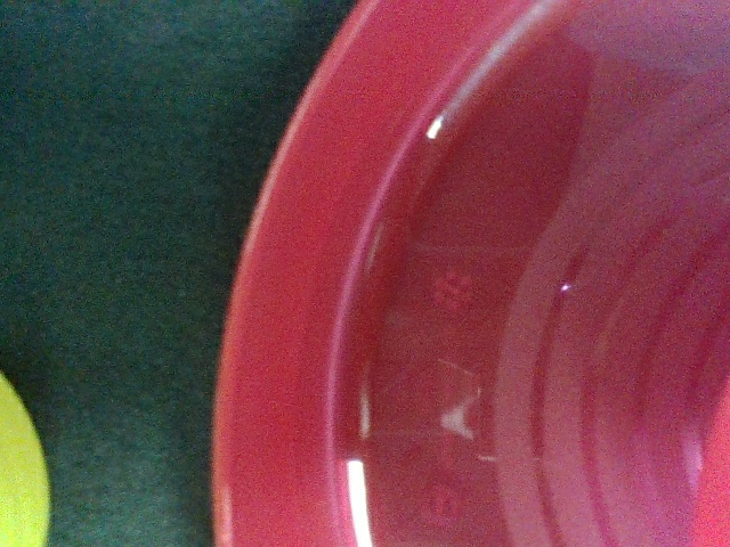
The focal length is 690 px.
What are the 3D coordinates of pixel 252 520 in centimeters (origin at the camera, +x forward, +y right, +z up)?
(8.5, -1.4, -3.0)

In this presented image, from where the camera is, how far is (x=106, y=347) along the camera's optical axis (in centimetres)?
10.2

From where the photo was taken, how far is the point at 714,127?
0.323 feet

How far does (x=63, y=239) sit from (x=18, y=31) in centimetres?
3.1

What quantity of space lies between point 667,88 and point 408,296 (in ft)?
0.15

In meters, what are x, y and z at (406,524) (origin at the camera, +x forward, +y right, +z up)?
(0.099, 0.006, -0.036)

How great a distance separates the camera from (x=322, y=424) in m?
0.10

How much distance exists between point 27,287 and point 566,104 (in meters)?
0.08

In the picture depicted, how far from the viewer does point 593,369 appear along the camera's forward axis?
99 mm

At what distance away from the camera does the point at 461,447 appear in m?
0.10

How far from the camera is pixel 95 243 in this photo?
102mm

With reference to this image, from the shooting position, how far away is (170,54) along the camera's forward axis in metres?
0.10

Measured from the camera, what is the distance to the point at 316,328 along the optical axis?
0.305 ft

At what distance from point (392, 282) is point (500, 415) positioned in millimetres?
24

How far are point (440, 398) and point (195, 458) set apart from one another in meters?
0.04

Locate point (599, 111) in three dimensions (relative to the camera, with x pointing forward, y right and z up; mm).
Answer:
(99, 33, 23)

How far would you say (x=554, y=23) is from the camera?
3.83 inches

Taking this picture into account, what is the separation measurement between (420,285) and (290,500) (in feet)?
0.11
